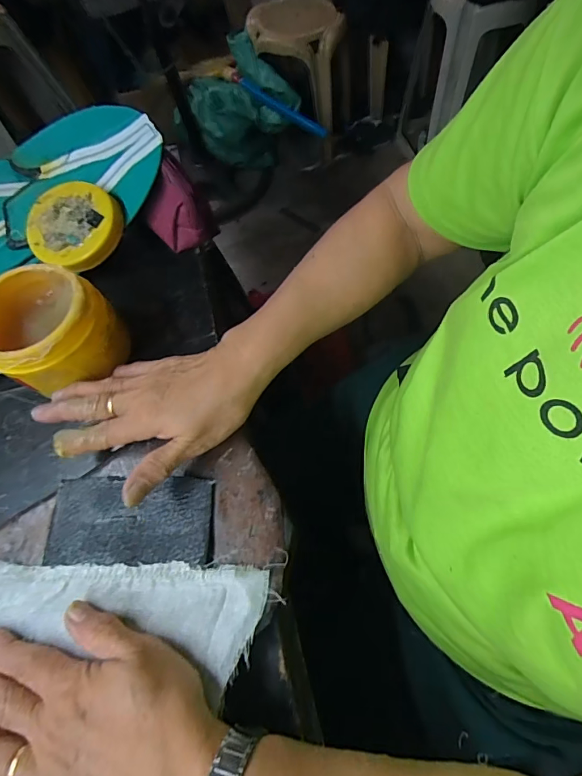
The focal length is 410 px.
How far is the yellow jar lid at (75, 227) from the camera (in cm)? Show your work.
Opposite edges: (25, 227), (124, 227)
True size: about 10.1 cm
Size in pixels = 124 - 25 = 99 px
Distance from the camera = focal length * true size / size in pixels = 410 * 10.1 / 99 = 41.8 cm
